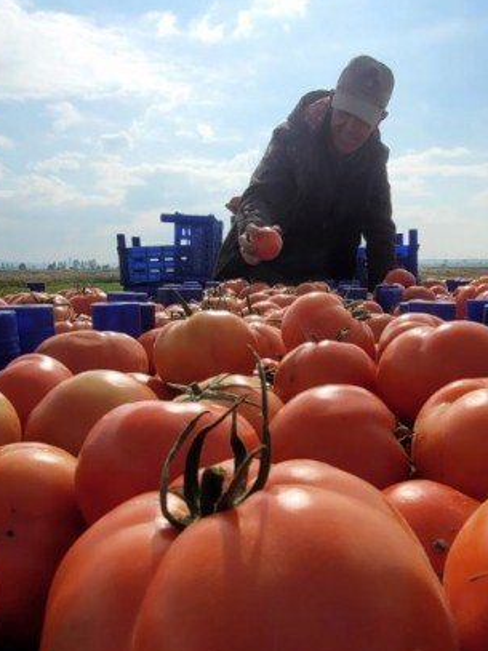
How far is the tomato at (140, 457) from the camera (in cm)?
26.9
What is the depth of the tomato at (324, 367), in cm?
47.3
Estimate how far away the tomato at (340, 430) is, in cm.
32.5
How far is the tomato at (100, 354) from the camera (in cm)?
55.2
